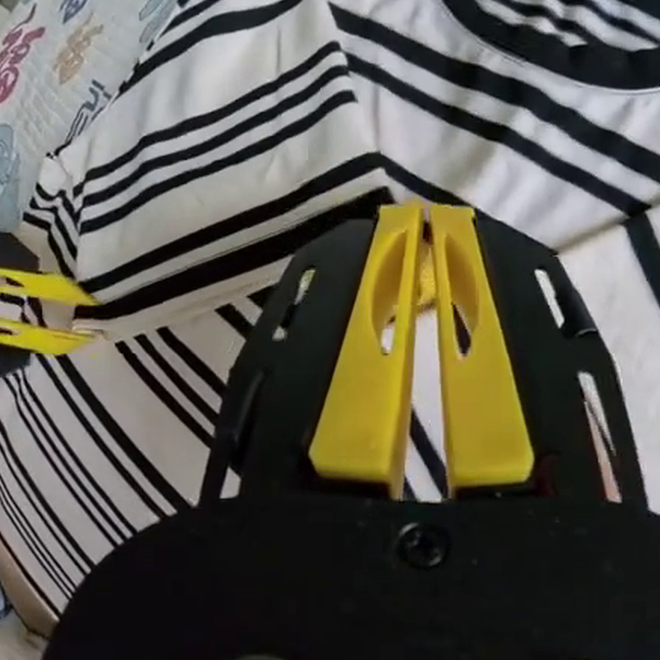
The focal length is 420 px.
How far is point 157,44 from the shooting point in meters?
0.32

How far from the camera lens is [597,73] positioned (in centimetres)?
17.7

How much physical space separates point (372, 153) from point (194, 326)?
175 millimetres

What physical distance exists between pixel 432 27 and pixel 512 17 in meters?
0.05

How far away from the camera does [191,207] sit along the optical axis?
304 millimetres

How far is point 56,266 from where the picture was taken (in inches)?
15.22

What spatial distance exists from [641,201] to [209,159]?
29.1 cm

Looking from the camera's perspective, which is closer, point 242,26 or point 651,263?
point 651,263

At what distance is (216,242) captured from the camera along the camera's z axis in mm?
294

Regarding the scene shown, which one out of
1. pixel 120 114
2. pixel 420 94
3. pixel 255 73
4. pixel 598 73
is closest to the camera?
pixel 598 73

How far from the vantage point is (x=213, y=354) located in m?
0.30

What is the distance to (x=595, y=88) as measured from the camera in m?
0.18

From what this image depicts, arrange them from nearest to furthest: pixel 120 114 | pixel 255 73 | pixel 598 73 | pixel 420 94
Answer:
pixel 598 73 → pixel 420 94 → pixel 255 73 → pixel 120 114

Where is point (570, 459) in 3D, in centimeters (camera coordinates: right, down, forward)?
(3.6, 2.2, 6.0)

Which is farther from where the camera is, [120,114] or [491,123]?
[120,114]

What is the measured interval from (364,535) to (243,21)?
35.3cm

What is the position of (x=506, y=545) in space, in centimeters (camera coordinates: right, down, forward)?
(2.1, 2.9, 5.0)

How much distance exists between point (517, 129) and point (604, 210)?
0.220 feet

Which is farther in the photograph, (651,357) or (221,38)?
(221,38)

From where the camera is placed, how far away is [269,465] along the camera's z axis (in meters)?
0.07

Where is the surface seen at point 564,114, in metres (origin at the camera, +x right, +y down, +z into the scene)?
(0.128, -0.115, 0.187)

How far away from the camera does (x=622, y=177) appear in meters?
0.18

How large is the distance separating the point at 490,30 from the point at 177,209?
25.6 centimetres
